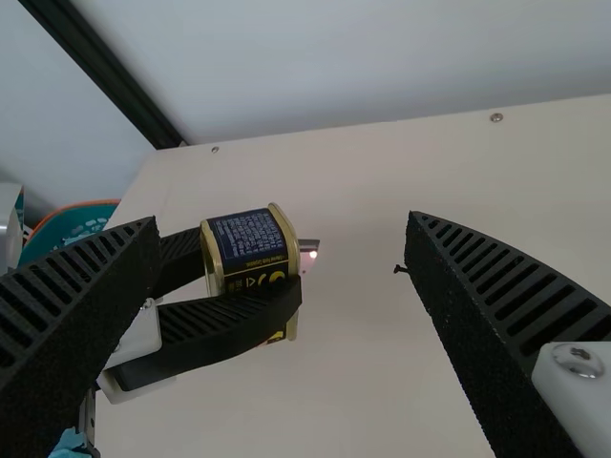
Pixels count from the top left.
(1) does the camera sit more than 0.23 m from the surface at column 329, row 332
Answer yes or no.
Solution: yes
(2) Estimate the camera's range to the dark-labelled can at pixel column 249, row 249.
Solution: 0.21 m
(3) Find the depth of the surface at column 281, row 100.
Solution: 0.60 m
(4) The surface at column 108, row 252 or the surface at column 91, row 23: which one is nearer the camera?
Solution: the surface at column 108, row 252
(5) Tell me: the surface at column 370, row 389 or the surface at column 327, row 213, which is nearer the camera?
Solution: the surface at column 370, row 389
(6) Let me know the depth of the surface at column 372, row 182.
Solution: 0.47 m
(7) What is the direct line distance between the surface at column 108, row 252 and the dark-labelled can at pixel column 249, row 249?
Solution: 0.12 m
